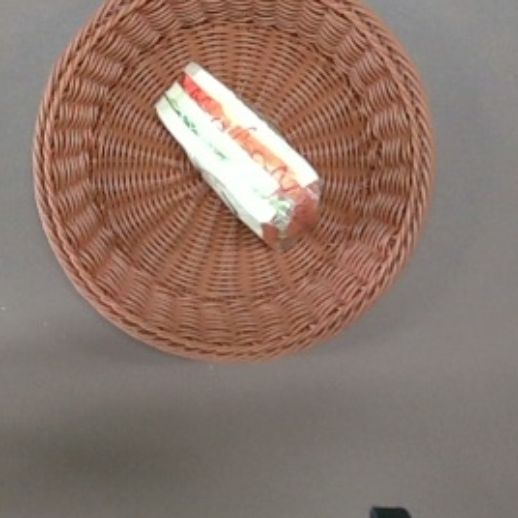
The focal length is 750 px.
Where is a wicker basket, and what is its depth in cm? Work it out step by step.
Pixel: (147, 240)
Endpoints: (34, 183), (430, 134)
Apparent size = √((430 - 34)² + (183 - 134)²) = 399 px
Physical size ≈ 29.1 cm
Depth = focal length · physical size / apparent size = 750 · 29.1 / 399 = 54.7 cm
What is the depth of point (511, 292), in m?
0.624
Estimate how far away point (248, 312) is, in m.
0.601
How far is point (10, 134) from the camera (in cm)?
60.1
